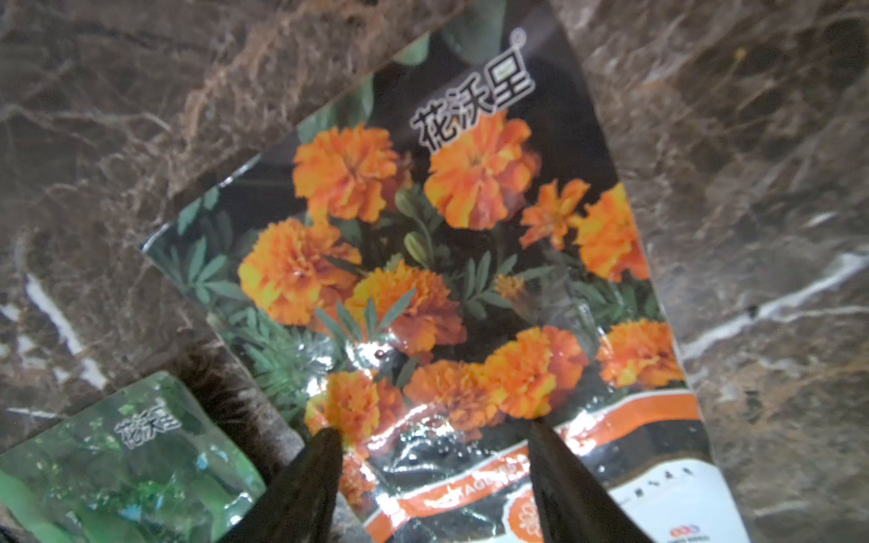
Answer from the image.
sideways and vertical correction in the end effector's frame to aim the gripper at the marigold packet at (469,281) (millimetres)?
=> right 9 mm / up 49 mm
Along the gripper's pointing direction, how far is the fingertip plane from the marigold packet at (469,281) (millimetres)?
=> 9 mm
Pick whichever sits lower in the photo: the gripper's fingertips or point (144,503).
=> point (144,503)
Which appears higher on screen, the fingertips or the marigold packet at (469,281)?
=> the marigold packet at (469,281)
